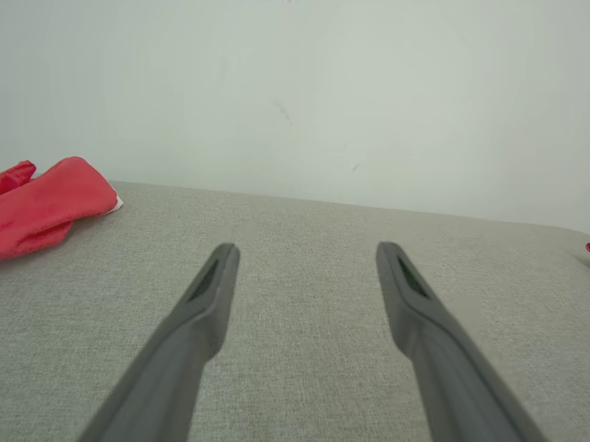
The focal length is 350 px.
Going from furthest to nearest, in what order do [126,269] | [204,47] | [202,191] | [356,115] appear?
[356,115], [204,47], [202,191], [126,269]

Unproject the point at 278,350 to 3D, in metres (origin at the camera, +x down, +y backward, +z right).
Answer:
(0.084, -0.231, -0.010)

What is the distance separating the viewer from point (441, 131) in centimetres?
66.9

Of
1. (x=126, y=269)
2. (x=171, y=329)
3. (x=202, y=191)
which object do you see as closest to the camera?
(x=171, y=329)

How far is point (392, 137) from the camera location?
660mm

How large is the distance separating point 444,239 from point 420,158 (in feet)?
1.047

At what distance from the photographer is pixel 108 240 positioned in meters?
0.297

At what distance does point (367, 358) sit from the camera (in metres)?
0.239

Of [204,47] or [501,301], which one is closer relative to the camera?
[501,301]

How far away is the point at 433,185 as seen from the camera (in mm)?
731

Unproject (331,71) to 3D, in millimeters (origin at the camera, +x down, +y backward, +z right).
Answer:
(-258, -580, 64)

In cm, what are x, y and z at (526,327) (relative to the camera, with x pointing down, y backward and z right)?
(9.3, -30.0, 20.2)

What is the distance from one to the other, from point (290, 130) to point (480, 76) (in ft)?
1.215

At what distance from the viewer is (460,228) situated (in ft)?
1.544

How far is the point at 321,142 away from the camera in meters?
0.643

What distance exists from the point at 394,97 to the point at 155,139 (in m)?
0.434

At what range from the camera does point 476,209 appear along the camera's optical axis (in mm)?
781

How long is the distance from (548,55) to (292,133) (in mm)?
510

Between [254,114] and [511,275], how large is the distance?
0.452 m

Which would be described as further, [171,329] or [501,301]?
[501,301]

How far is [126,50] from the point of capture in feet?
1.704

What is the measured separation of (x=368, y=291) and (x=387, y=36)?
469 mm

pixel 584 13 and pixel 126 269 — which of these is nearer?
pixel 126 269
